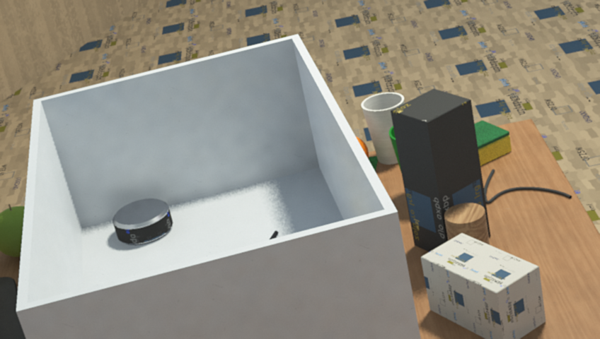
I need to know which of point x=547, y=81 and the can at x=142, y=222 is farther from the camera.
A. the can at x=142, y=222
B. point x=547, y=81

B

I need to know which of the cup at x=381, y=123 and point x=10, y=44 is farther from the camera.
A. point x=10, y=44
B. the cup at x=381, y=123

A

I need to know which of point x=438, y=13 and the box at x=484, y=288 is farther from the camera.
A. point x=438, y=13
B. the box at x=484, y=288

A

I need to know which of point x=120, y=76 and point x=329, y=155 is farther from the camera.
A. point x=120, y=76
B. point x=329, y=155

A

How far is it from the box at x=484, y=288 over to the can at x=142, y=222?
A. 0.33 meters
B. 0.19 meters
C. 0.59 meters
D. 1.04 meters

C

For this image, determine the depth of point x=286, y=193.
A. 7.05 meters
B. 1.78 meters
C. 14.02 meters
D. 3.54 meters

B

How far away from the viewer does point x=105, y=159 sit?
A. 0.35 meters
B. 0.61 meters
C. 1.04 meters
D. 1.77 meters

D

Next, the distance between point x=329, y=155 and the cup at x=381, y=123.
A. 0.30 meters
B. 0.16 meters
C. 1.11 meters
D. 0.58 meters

B

